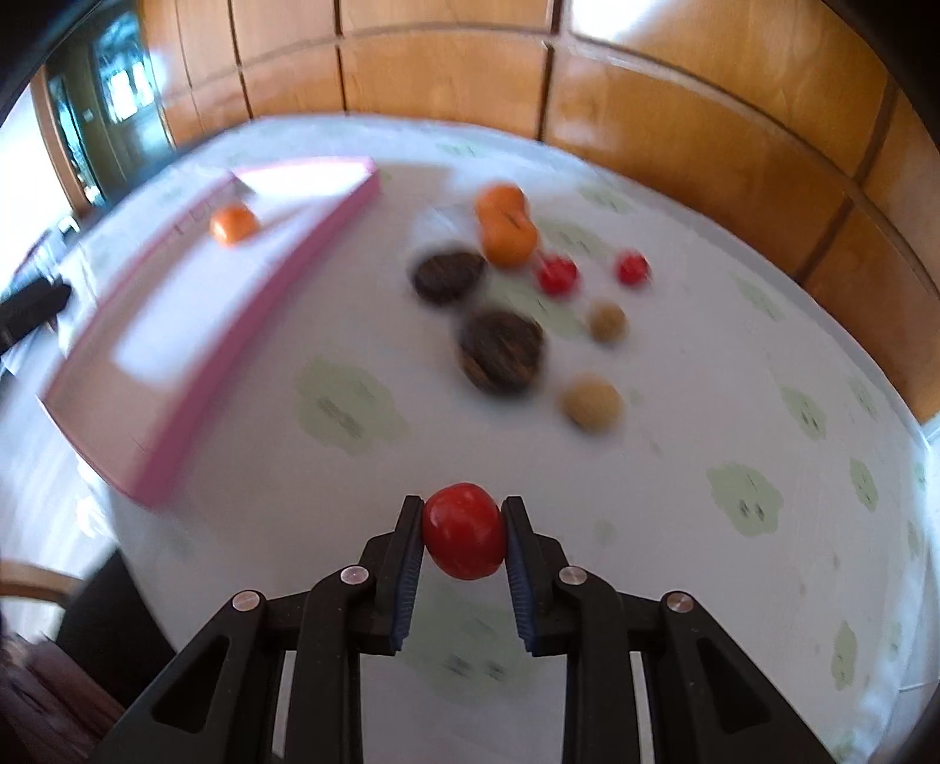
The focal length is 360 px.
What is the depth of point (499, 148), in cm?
33.7
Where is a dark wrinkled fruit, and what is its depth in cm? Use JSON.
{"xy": [500, 343], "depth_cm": 16.8}
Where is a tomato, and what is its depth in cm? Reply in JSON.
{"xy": [462, 523], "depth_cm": 10.4}
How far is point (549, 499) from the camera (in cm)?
15.8
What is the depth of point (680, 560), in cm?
14.3
